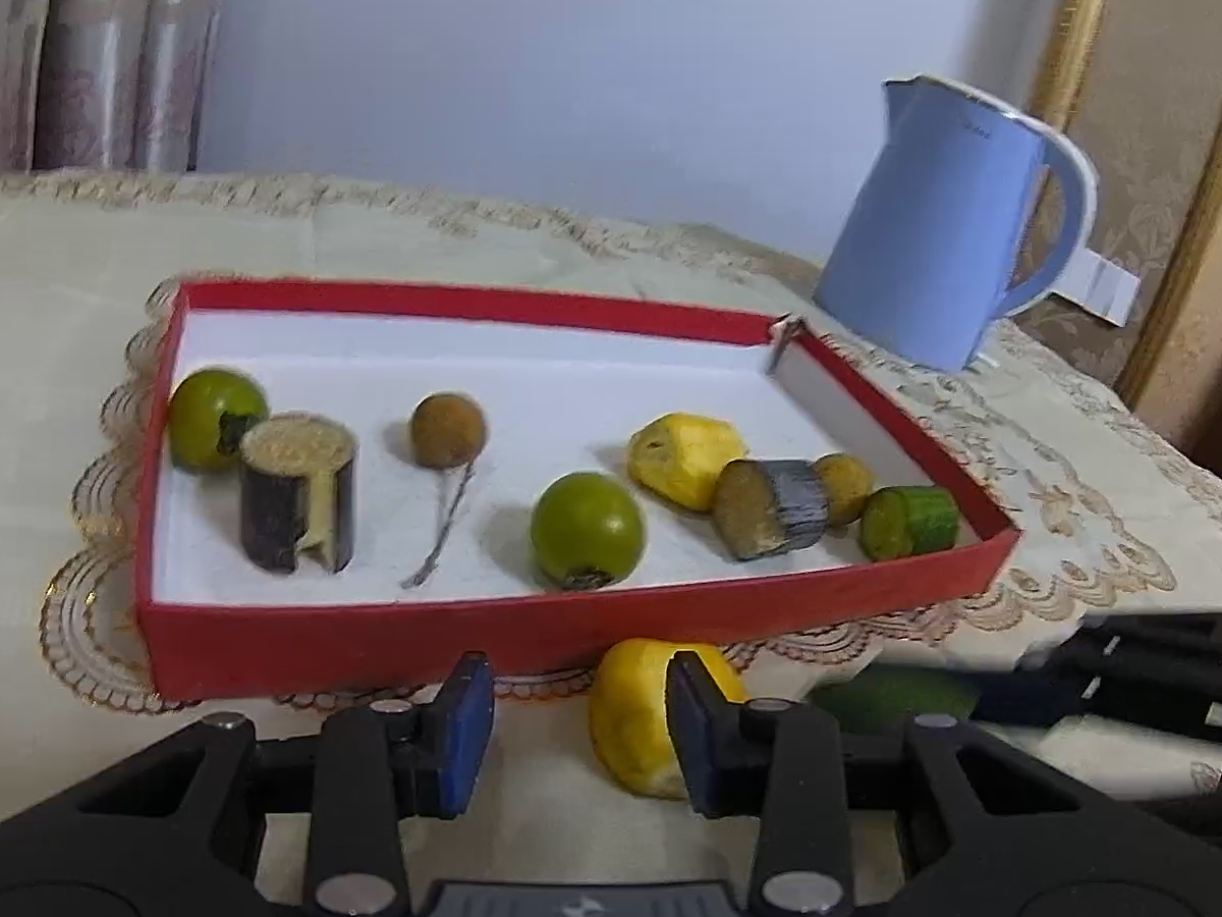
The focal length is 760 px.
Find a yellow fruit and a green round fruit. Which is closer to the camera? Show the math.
Yellow fruit: at (680, 455), depth: about 27.6 cm
Green round fruit: at (585, 520), depth: about 21.8 cm
Comparison: 21.8 < 27.6
Answer: green round fruit
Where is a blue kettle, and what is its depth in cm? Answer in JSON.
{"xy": [924, 258], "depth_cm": 54.3}
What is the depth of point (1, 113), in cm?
54.6
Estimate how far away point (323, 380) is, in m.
0.295
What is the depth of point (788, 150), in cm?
106.5
